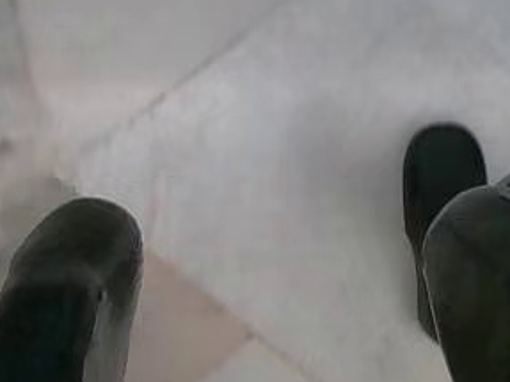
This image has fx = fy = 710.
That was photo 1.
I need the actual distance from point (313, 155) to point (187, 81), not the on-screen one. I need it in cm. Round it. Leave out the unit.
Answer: 12
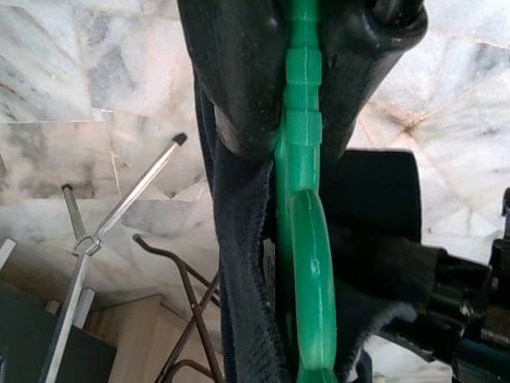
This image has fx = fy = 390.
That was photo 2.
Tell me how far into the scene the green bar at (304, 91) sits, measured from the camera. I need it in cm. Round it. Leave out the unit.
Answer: 6
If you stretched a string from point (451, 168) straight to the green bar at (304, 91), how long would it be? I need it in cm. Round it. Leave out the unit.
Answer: 115
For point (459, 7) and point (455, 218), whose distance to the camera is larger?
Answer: point (455, 218)
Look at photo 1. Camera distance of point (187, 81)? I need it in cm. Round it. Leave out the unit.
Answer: 61
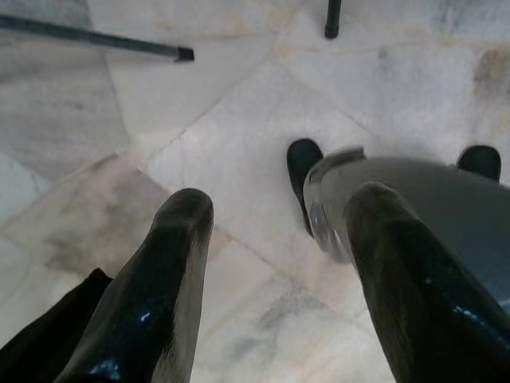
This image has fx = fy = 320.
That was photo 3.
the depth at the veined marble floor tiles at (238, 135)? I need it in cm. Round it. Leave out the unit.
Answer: 59
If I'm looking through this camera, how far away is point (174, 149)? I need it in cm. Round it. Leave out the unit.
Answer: 60
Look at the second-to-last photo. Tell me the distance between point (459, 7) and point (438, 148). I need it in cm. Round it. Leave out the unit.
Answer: 37
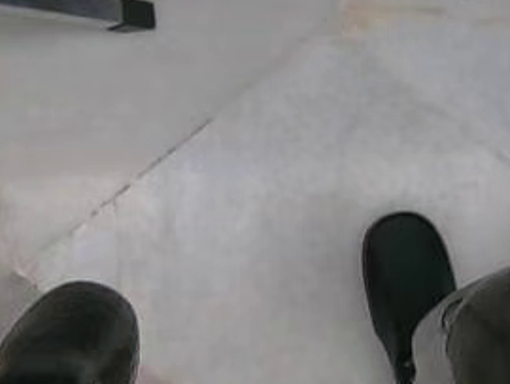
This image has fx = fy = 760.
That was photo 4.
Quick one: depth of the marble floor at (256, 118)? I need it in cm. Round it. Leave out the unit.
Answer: 62
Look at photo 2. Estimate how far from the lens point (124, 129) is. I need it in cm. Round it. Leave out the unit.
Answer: 102
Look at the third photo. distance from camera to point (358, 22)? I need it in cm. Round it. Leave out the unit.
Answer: 55
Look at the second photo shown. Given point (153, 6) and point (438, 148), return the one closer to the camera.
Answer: point (153, 6)
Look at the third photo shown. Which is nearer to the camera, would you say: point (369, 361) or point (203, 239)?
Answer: point (203, 239)
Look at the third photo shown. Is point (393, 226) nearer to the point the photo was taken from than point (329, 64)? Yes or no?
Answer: yes
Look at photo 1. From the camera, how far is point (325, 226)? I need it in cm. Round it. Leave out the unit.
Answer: 62
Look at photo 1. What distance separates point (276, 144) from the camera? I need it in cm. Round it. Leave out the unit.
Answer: 61
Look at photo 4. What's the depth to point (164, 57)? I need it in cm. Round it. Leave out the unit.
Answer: 62
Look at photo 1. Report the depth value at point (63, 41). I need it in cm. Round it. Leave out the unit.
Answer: 61
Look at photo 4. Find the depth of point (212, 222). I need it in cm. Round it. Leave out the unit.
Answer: 62
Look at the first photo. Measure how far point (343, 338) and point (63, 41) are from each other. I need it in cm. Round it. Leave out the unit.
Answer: 35
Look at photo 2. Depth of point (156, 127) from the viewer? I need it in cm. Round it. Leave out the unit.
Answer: 101
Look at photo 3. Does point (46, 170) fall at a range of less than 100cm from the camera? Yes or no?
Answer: yes
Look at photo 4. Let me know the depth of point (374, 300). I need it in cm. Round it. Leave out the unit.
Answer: 58
